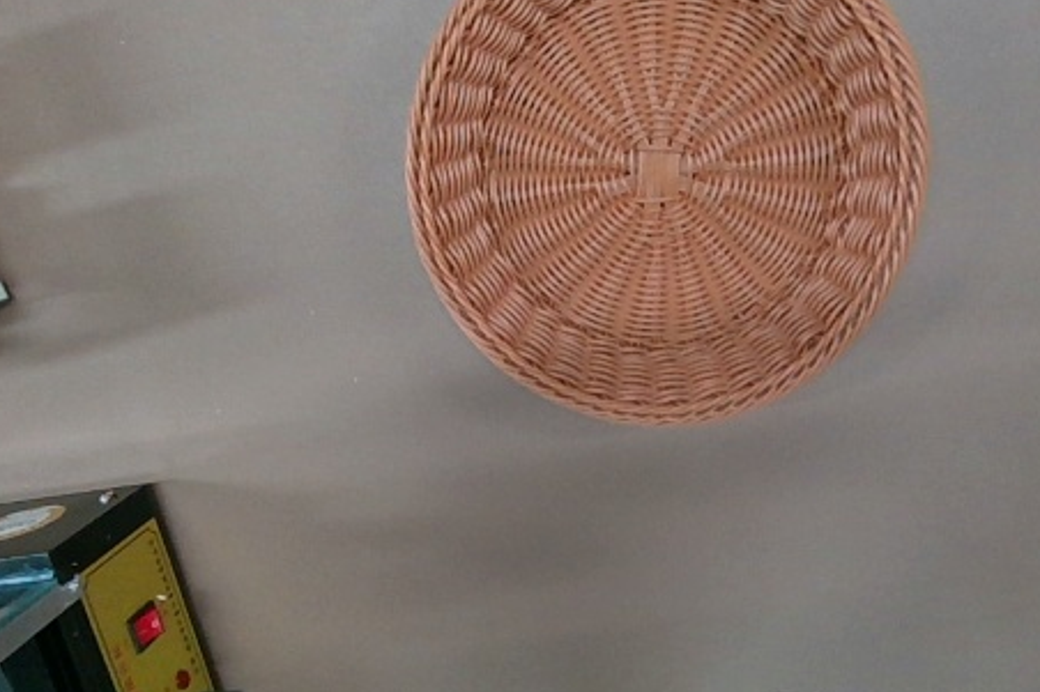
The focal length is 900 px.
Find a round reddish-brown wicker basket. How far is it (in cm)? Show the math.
Location: (666, 134)
Edge pixels: (410, 155), (926, 155)
Size in pixels = 926 - 410 = 516 px
Physical size ≈ 28.7 cm
Depth = focal length × physical size / size in pixels = 900 × 28.7 / 516 = 50.1 cm
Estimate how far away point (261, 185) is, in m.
0.578
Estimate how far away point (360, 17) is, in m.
0.541
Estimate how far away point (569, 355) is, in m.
0.567
